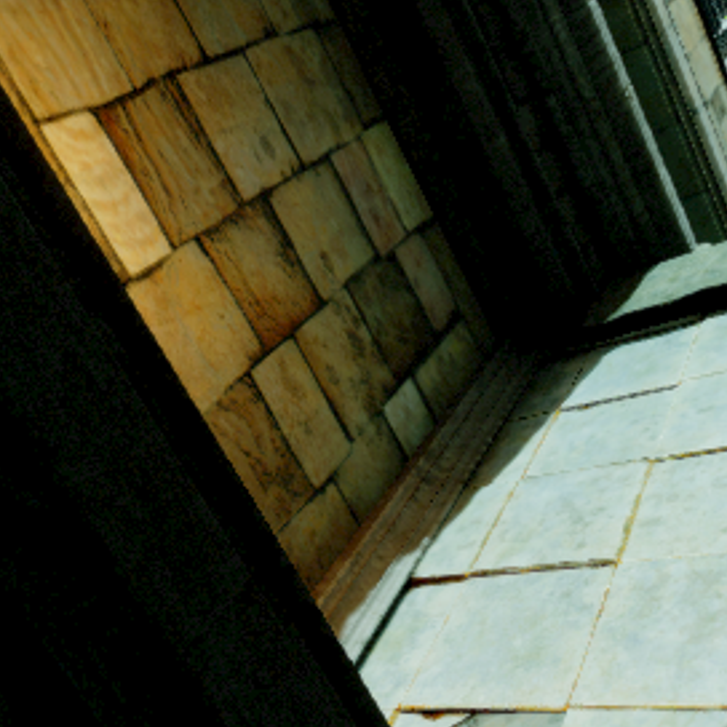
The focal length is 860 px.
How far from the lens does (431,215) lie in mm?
6062

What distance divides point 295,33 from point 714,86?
24.9ft

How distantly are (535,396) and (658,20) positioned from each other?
18.5 ft

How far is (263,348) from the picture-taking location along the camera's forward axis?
14.7ft

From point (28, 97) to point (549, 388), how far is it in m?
3.70

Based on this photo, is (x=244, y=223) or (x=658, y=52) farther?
(x=658, y=52)

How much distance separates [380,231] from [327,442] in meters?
1.57

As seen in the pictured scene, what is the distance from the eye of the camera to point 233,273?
14.5 ft

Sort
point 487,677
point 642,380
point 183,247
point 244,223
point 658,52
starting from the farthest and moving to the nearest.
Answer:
point 658,52, point 642,380, point 244,223, point 183,247, point 487,677

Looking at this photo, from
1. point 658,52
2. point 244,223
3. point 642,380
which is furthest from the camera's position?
point 658,52

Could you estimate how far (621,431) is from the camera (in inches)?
190

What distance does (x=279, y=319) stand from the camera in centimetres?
462

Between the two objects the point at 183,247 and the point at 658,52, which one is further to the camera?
the point at 658,52

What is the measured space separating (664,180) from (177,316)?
4.22 metres

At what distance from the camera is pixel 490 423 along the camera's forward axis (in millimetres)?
5552

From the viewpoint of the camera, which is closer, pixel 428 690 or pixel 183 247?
pixel 428 690

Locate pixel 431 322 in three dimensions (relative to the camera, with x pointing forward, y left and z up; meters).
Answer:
(5.76, -0.46, 0.29)

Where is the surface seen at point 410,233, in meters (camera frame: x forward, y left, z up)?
(5.79, -0.32, 0.90)

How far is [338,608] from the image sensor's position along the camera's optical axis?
168 inches

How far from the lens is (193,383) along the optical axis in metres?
4.08

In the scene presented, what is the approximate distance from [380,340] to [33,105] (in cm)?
239

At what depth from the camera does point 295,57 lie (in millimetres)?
5235

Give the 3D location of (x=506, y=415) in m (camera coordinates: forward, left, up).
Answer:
(5.62, -0.94, -0.33)
